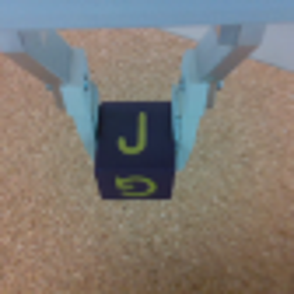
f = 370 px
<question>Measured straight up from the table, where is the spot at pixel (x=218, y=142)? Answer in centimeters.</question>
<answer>0.0 cm</answer>
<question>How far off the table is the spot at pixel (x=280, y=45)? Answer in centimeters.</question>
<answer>2.5 cm</answer>
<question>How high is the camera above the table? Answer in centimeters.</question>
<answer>32.7 cm</answer>
